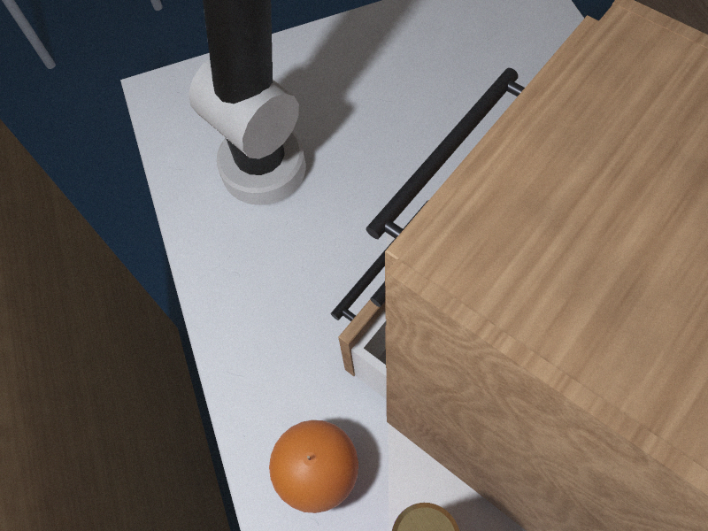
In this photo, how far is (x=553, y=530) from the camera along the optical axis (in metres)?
0.536

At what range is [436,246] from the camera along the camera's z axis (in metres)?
0.341

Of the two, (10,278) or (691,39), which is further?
(10,278)

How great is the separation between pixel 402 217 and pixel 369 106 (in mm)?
168

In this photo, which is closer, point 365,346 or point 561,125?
point 561,125

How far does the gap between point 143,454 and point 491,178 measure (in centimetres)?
81.7

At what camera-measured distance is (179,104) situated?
0.852 metres

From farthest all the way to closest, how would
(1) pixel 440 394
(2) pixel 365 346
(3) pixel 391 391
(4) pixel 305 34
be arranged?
1. (4) pixel 305 34
2. (2) pixel 365 346
3. (3) pixel 391 391
4. (1) pixel 440 394

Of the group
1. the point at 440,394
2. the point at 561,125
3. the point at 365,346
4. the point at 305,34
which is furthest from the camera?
the point at 305,34

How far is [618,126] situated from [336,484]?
38.1 centimetres

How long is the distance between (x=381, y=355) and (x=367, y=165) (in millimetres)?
245

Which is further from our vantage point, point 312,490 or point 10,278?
point 10,278

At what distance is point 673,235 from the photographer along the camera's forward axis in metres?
0.337

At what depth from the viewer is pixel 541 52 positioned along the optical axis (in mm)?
862

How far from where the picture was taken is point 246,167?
0.747 m

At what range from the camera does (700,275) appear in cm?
32.7

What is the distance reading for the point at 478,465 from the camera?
53.5cm

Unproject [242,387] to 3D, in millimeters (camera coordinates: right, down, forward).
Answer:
(-118, 128, 686)

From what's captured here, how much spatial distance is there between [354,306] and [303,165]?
0.186 metres

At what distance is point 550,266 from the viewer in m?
0.333

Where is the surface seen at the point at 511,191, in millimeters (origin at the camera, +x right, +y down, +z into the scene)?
(85, -40, 353)

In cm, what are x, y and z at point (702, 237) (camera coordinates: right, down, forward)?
(17.9, -1.4, 33.6)

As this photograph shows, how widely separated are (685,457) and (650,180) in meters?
0.145
